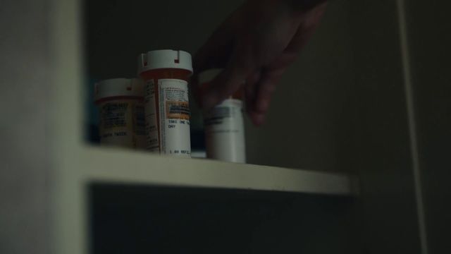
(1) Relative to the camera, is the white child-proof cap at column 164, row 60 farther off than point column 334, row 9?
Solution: no
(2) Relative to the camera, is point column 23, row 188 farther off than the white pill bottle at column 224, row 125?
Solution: no
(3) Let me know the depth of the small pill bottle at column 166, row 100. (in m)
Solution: 0.606 m
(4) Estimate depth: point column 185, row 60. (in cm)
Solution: 61.2 cm
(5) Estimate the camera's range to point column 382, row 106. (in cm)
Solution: 68.2 cm
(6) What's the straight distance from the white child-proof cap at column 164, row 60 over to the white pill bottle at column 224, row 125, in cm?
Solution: 11.1 cm
